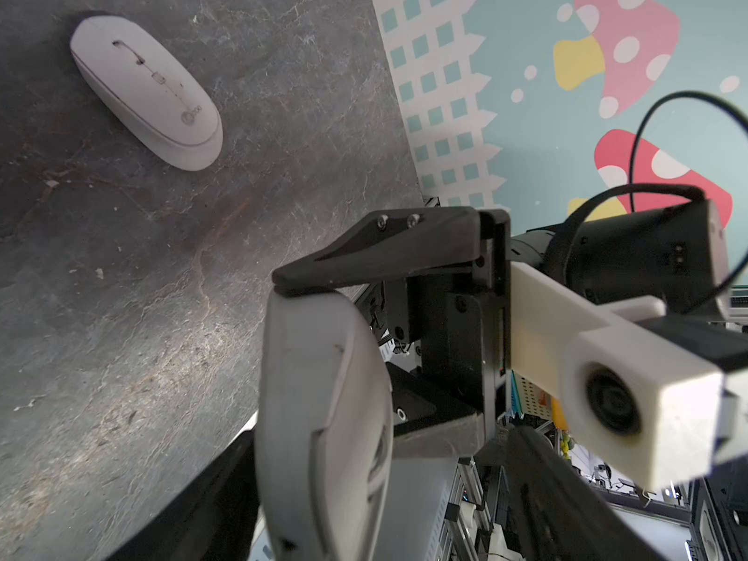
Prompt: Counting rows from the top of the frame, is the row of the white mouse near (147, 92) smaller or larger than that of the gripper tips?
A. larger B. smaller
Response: B

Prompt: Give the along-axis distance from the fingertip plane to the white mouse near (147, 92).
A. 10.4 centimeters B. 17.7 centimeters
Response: B

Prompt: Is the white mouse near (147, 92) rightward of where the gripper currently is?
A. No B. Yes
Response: A

